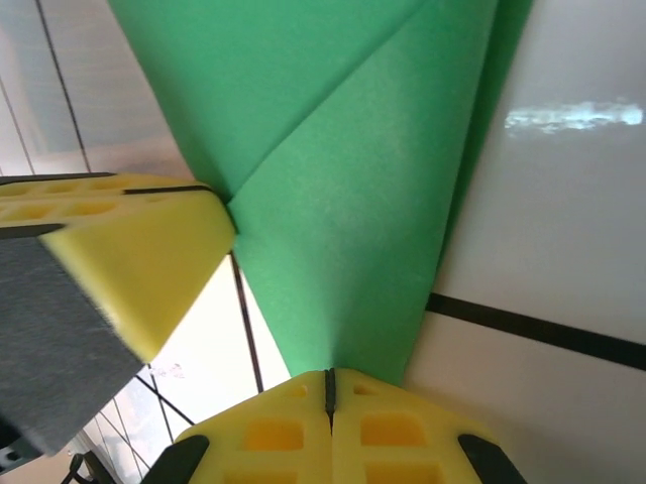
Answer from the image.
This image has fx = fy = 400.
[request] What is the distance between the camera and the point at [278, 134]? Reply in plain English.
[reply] Its depth is about 0.086m.
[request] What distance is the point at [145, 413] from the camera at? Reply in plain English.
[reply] Looks like 0.245m.
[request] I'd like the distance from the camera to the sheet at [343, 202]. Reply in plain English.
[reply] 0.078m from the camera.
